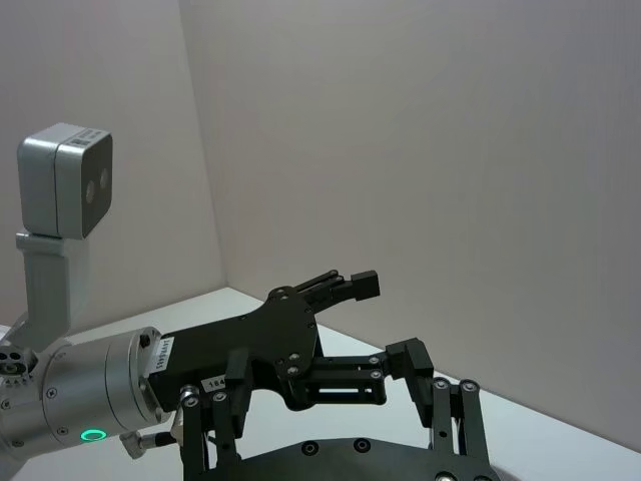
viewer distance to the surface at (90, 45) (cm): 64.6
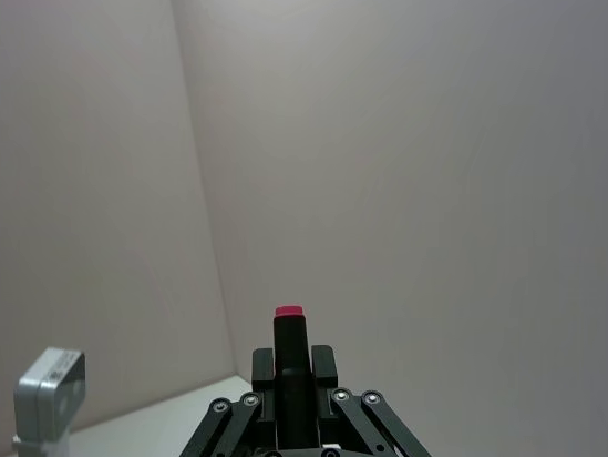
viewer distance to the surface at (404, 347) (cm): 49.3
